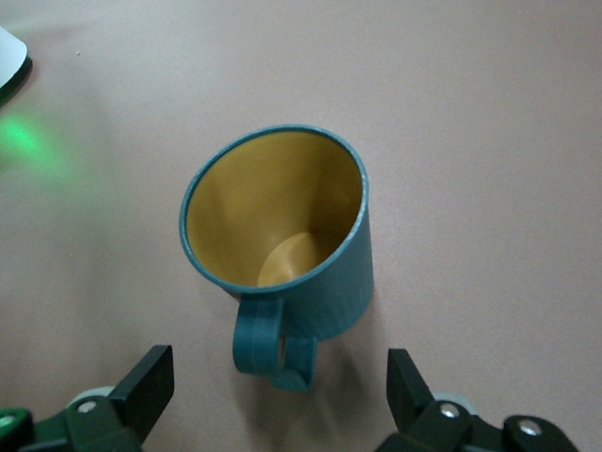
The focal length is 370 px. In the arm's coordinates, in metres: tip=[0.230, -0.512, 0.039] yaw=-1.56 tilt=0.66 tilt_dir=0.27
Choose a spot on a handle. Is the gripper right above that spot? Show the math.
Handle: at (256, 348)
Spot straight below the gripper: (281, 368)
Gap right in the image ≈ 0.000 m
Gap up in the image ≈ 0.000 m
Image right, in the arm's axes = (cos(yaw), sin(yaw)) = (cos(-1.56), sin(-1.56)) = (0.011, -1.000)
Image up, in the arm's axes = (-sin(yaw), cos(yaw)) = (1.000, 0.011)
Move = gap right · image right + gap up · image up = 0.000 · (0.011, -1.000) + 0.000 · (1.000, 0.011) = (0.000, 0.000) m
New position = tip + move = (0.230, -0.512) + (0.000, 0.000) = (0.230, -0.512) m
Distance to move = √(0.000² + 0.000²) = 0.000 m
Lined up (within 0.02 m)? 0.000 < 0.02, so yes
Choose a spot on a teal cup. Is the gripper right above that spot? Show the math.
Teal cup: at (275, 228)
Spot straight below the gripper: (281, 368)
Gap right in the image ≈ -0.014 m
Gap up in the image ≈ 0.092 m
Image right, in the arm's axes = (cos(yaw), sin(yaw)) = (cos(-1.56), sin(-1.56)) = (0.011, -1.000)
Image up, in the arm's axes = (-sin(yaw), cos(yaw)) = (1.000, 0.011)
Move = gap right · image right + gap up · image up = -0.014 · (0.011, -1.000) + 0.092 · (1.000, 0.011) = (0.092, 0.015) m
New position = tip + move = (0.230, -0.512) + (0.092, 0.015) = (0.322, -0.497) m
Distance to move = √(0.092² + 0.015²) = 0.093 m
Lined up (within 0.02 m)? 0.093 ≥ 0.02, so no
